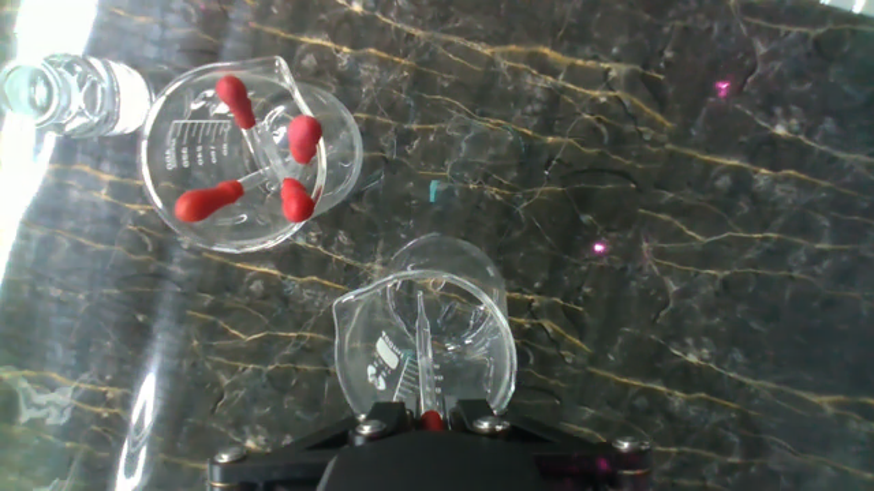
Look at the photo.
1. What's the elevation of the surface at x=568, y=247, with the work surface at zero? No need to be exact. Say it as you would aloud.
zero centimetres
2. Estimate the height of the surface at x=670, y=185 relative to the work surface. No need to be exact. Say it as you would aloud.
zero centimetres
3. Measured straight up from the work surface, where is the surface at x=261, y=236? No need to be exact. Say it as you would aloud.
ten centimetres
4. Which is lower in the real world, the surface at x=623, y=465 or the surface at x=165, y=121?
the surface at x=165, y=121
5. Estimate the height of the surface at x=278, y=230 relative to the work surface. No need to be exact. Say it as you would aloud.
ten centimetres
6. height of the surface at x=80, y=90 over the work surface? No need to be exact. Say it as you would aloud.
six centimetres
